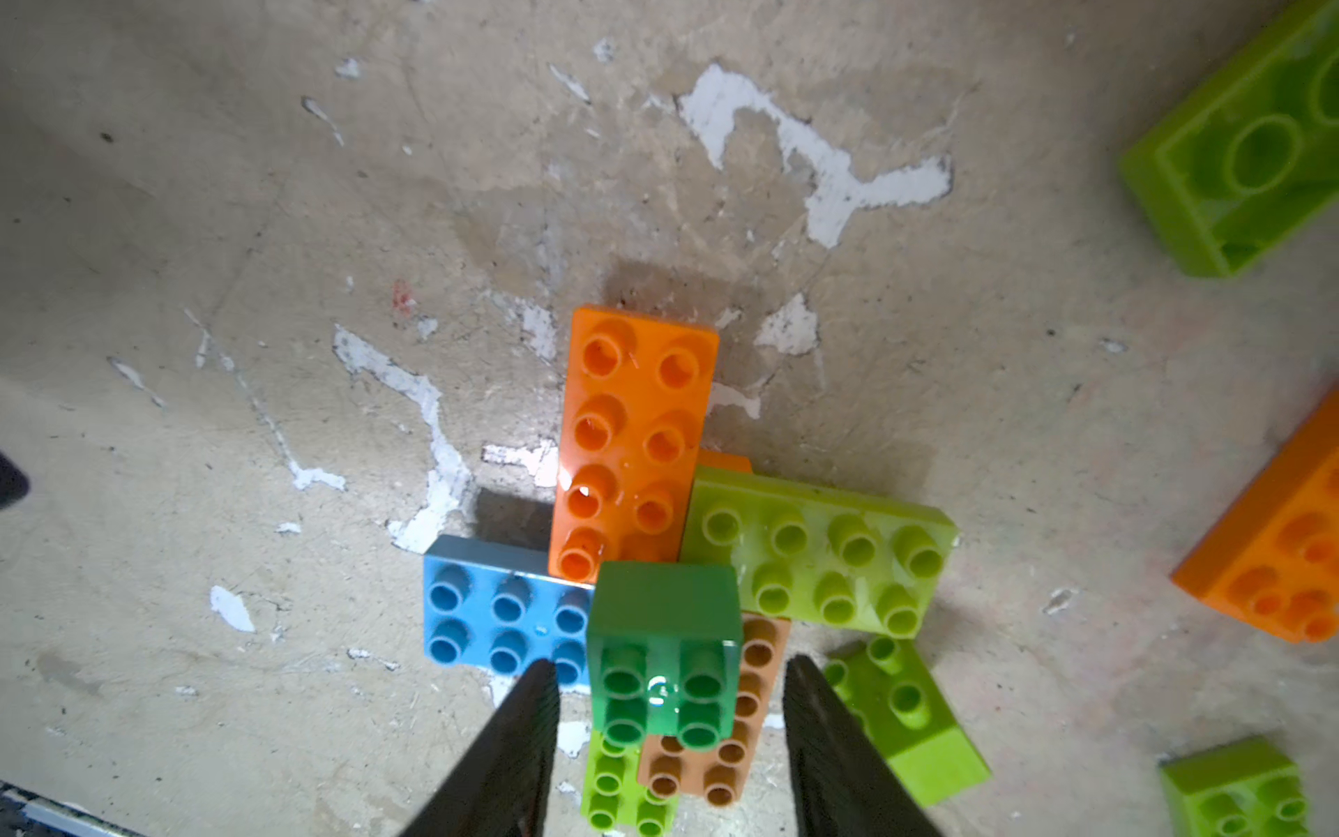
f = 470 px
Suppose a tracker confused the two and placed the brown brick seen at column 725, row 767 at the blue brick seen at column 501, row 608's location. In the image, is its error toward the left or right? Left
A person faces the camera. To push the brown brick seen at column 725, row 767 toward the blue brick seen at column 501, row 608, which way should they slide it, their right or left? Right
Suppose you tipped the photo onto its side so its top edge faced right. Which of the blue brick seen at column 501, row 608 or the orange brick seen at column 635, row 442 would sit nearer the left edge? The blue brick
